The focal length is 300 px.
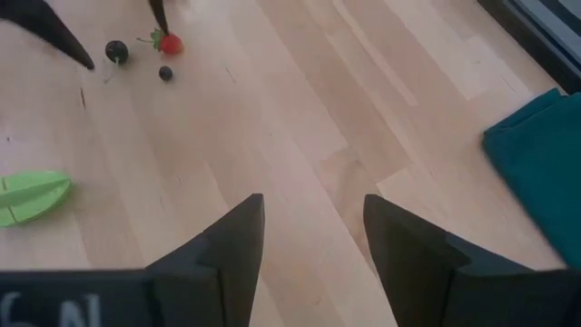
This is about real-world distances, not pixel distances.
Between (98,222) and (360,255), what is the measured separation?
259 millimetres

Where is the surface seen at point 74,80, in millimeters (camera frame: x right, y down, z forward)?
(-256, -98, 347)

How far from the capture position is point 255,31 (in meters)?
0.361

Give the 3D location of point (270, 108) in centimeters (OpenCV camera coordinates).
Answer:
(-2.2, -6.1, 32.7)

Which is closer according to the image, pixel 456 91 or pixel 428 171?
pixel 428 171

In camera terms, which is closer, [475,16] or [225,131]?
[225,131]

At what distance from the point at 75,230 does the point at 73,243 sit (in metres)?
0.013

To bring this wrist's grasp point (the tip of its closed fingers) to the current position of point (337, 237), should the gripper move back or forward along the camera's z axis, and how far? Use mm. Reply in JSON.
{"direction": "forward", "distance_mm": 173}

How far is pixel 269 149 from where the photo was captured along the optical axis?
1.026 feet

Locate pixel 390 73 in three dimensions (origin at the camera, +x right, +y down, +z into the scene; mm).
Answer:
(114, -103, 337)

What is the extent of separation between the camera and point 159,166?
1.016 feet

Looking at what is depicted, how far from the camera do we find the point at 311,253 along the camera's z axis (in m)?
0.279

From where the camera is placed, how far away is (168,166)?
30.9 centimetres

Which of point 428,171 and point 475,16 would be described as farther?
point 475,16

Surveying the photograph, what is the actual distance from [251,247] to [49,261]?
305 millimetres

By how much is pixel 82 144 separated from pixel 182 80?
129 millimetres

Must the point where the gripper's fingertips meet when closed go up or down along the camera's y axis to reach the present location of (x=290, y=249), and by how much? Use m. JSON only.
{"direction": "down", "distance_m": 0.063}

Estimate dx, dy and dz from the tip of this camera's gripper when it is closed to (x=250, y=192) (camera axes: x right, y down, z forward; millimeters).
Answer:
(-52, 10, 190)

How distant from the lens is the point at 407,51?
34.5cm

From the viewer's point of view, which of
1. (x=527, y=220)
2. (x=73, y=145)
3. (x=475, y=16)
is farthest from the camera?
(x=475, y=16)

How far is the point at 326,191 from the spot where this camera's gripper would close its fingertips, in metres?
0.190

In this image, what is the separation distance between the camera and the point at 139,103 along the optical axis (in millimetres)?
334

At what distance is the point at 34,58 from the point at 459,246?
48.1cm

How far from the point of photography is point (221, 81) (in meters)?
0.340

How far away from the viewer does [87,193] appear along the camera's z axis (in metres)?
0.303

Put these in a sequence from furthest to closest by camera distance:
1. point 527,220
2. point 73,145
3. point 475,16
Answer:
point 475,16 → point 73,145 → point 527,220

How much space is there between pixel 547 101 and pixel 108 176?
0.467 metres
